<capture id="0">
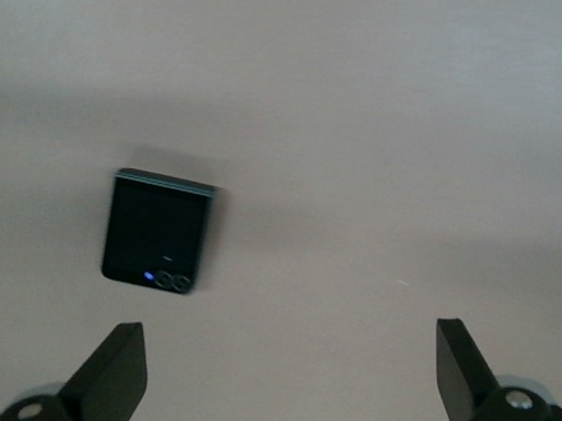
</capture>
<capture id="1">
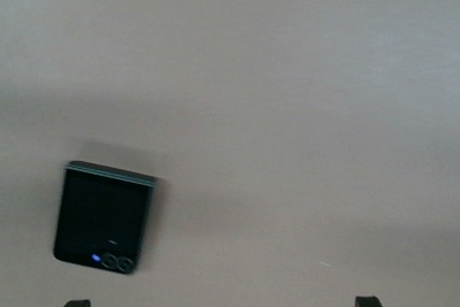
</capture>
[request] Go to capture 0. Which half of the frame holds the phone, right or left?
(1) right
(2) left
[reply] (2)
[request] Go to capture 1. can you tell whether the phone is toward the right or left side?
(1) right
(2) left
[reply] (2)
